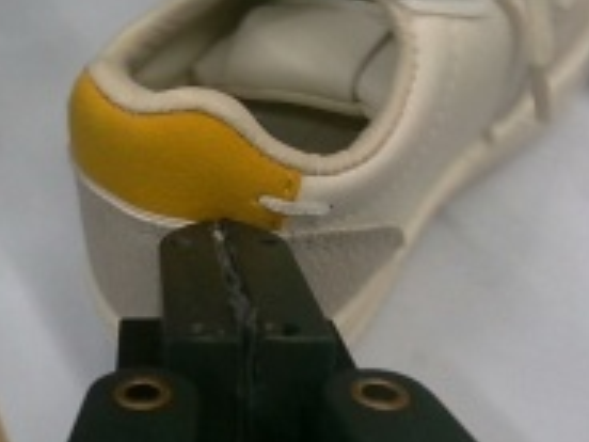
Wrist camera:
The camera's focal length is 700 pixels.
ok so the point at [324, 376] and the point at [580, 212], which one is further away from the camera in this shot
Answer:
the point at [580, 212]
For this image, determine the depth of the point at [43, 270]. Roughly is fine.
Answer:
17 cm
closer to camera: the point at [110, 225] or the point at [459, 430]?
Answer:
the point at [459, 430]
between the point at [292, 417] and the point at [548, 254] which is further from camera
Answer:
the point at [548, 254]
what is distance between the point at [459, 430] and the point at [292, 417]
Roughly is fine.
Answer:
2 cm
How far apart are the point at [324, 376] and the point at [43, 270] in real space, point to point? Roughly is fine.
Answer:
11 cm
